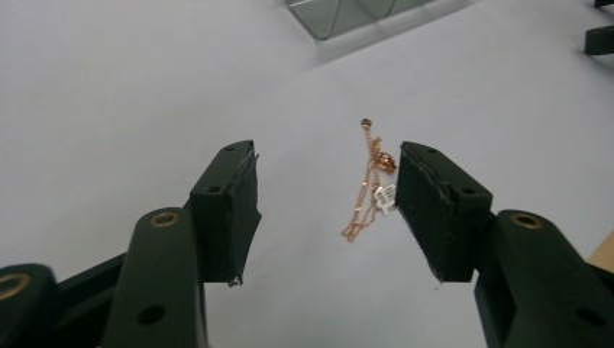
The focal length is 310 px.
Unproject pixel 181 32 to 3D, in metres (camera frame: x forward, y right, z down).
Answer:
(0.216, -0.086, -0.097)

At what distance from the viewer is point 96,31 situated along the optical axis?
20.2cm

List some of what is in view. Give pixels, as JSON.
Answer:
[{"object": "necklace", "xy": [371, 186]}]

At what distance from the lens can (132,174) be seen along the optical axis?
0.165 metres

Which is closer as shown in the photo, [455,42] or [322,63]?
[322,63]

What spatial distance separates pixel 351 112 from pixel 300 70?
0.048m

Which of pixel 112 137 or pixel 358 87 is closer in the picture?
pixel 112 137

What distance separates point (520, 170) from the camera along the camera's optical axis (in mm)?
222

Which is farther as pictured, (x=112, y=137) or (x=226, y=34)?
(x=226, y=34)

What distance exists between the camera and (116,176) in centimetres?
16.3

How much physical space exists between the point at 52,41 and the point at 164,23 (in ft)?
0.219

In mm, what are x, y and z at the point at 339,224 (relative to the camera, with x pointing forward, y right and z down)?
(176, 19, 28)

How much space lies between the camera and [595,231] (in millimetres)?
211

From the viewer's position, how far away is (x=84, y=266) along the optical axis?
5.57 inches

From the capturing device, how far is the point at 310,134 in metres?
0.199

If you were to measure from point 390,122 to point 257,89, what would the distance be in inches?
3.68

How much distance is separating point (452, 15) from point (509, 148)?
0.142m

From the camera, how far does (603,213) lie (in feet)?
0.718
